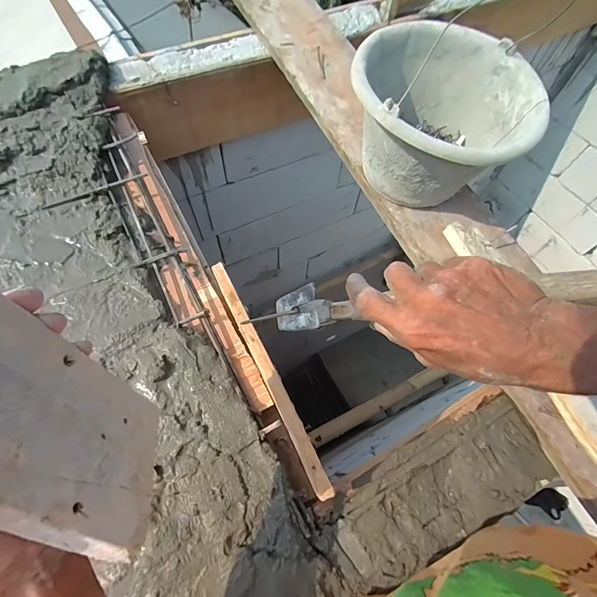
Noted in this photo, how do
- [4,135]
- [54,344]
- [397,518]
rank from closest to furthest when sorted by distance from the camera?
1. [54,344]
2. [397,518]
3. [4,135]

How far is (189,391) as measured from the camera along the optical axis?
420 mm

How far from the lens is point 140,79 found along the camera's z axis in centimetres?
71.1

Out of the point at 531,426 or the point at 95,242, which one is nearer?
the point at 531,426

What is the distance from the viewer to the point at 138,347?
441mm

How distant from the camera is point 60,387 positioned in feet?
0.660

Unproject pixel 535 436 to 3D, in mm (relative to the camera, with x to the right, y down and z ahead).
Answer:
(308, 180, 447)

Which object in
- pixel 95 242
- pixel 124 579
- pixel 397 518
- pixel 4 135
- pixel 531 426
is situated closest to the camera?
pixel 124 579

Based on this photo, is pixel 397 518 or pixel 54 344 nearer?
pixel 54 344

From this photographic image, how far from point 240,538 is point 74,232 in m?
0.469

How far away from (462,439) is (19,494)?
45.2 cm

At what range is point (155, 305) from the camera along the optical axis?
0.468m

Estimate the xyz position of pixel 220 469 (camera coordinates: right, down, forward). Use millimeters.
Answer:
(-86, 190, 381)

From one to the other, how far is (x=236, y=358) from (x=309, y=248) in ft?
4.331

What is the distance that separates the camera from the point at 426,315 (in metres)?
0.233

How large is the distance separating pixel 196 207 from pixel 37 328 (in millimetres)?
923

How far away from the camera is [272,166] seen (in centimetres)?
105.3

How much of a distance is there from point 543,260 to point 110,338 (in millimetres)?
2341

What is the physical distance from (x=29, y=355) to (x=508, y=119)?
2.031 ft

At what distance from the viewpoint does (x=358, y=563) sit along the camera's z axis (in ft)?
1.244

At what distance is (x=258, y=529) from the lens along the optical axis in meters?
0.365

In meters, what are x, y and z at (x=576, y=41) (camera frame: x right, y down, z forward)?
(1.165, -1.074, 1.442)

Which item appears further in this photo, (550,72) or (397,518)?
(550,72)
